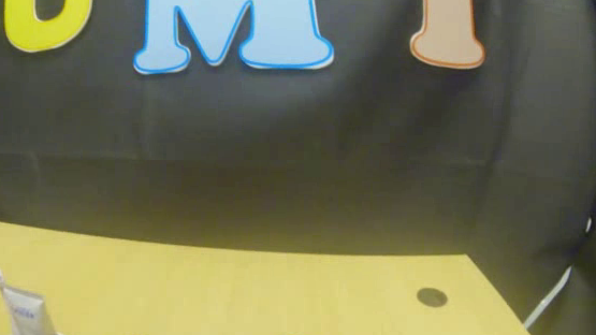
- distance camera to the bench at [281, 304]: 46.5 cm
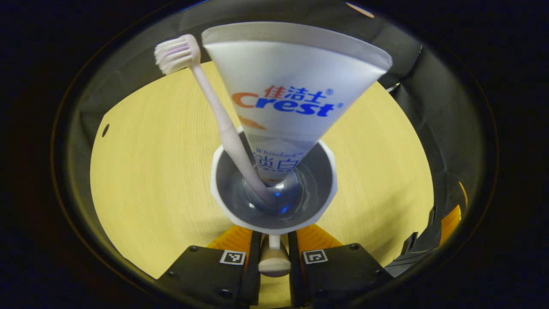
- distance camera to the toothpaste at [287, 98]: 3.7 cm
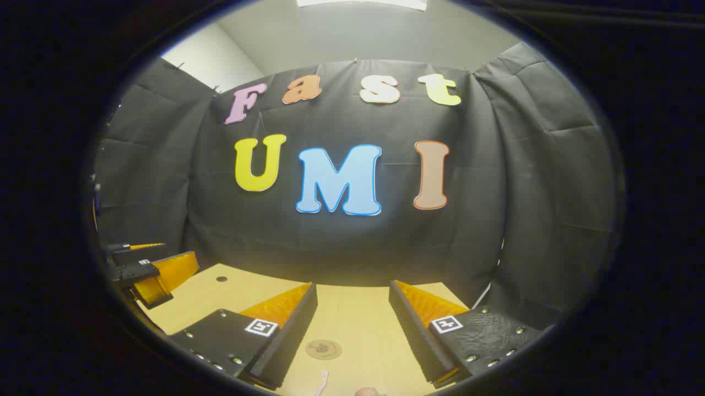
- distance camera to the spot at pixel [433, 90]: 64.8 cm
